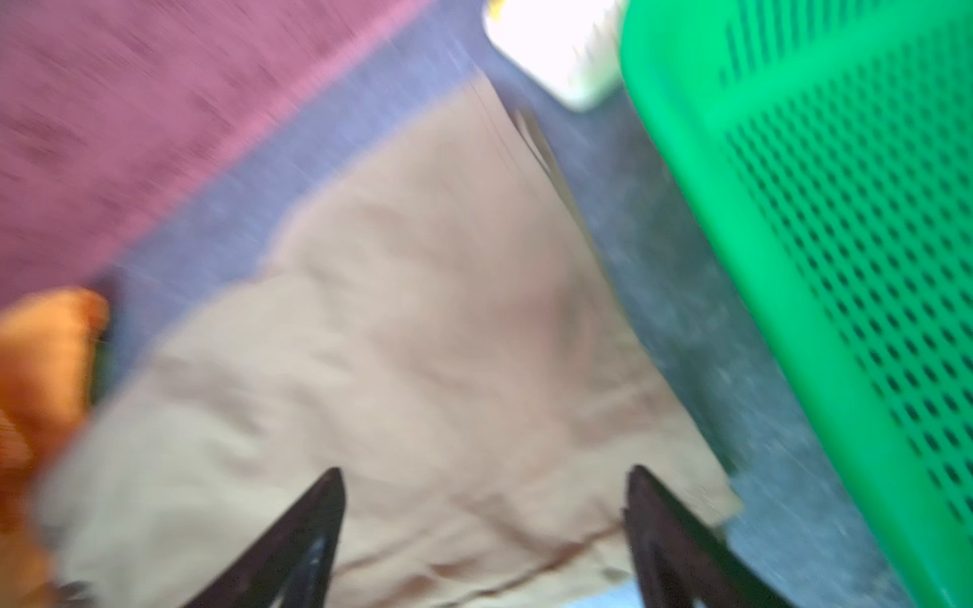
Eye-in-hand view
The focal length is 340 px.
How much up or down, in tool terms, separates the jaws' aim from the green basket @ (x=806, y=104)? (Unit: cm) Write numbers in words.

Nine centimetres up

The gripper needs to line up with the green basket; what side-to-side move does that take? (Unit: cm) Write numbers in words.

Eighteen centimetres to the right

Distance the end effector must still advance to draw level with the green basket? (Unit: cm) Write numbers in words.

Fifteen centimetres

